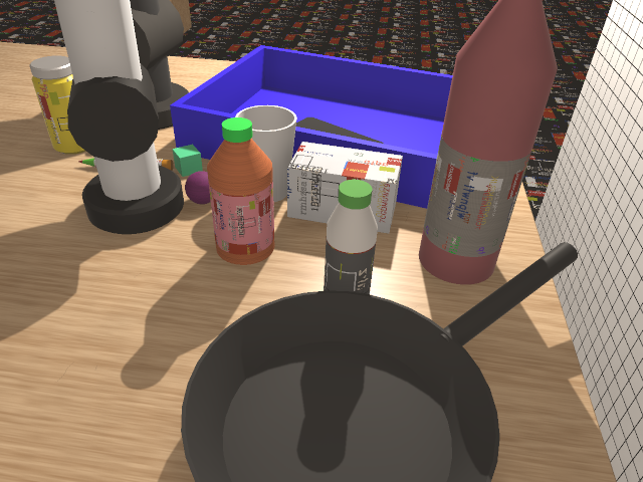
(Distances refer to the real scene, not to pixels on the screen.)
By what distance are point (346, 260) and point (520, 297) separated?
0.17 metres

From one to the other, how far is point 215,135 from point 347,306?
374mm

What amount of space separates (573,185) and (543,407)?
2.345 ft

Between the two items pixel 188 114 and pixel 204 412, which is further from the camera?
pixel 188 114

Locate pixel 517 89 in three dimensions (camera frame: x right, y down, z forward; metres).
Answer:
(0.166, -0.128, 0.440)

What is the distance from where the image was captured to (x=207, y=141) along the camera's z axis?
759 millimetres

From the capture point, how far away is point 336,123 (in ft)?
2.90

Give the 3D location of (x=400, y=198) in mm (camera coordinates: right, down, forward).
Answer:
(106, -57, 699)

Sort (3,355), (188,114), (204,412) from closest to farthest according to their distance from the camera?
(204,412) < (3,355) < (188,114)

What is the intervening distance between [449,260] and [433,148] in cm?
31.3

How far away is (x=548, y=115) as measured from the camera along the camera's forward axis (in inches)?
96.57

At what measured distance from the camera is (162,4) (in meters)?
0.81

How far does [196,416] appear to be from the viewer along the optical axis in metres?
0.40

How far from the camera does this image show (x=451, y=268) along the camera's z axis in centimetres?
56.8

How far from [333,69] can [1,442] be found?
752 millimetres

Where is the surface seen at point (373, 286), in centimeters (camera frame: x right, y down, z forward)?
(5.7, 5.0, 57.0)

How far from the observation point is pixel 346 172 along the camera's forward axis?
618 mm

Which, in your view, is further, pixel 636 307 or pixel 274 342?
pixel 636 307

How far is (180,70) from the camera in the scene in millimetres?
1059

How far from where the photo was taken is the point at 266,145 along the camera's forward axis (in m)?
0.63

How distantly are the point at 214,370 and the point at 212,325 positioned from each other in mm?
87

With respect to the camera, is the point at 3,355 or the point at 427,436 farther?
the point at 3,355

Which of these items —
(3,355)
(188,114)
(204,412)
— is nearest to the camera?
(204,412)
